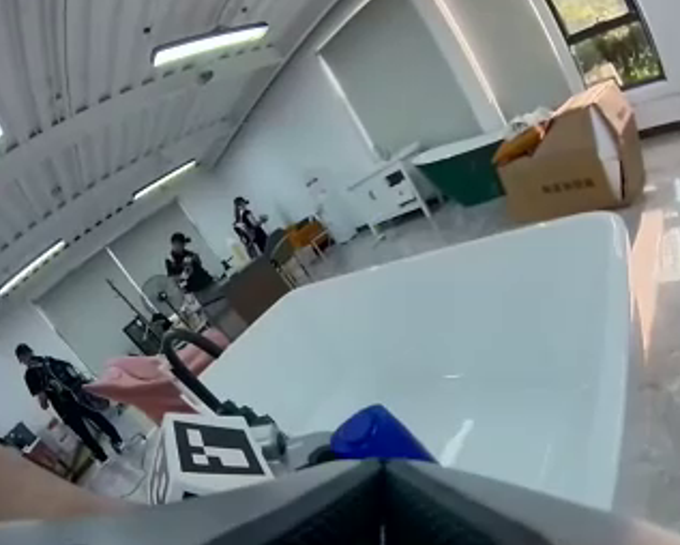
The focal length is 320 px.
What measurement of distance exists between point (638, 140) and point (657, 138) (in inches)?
40.71

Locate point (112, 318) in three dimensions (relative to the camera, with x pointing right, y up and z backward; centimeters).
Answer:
(-387.7, -70.8, -502.5)

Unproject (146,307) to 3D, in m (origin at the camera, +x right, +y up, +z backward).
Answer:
(-3.415, -0.570, -5.398)

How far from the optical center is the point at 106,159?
3.78 metres

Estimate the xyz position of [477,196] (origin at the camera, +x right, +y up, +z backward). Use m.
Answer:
(1.355, 0.787, -3.022)

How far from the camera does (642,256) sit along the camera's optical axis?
1099 millimetres

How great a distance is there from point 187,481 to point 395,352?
1.08 m

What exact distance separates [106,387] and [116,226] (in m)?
4.88

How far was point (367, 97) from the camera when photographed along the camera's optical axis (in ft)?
12.78

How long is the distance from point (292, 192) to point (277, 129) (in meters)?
1.05

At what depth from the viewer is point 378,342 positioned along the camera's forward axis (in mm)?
1220

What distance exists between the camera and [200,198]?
643.9 centimetres

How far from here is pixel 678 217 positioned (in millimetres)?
1108

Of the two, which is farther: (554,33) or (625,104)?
(554,33)

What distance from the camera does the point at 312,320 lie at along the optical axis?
1.49m

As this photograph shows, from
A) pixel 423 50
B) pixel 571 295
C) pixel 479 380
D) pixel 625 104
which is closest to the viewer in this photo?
pixel 571 295

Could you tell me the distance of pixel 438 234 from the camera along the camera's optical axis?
2.95 meters

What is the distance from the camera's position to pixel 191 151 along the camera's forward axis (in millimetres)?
5182

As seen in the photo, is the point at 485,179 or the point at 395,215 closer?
the point at 485,179

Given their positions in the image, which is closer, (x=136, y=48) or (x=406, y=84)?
(x=136, y=48)

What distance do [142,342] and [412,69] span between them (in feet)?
18.92

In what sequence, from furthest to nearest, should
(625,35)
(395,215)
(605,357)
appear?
(395,215), (625,35), (605,357)

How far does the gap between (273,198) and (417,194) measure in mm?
3063
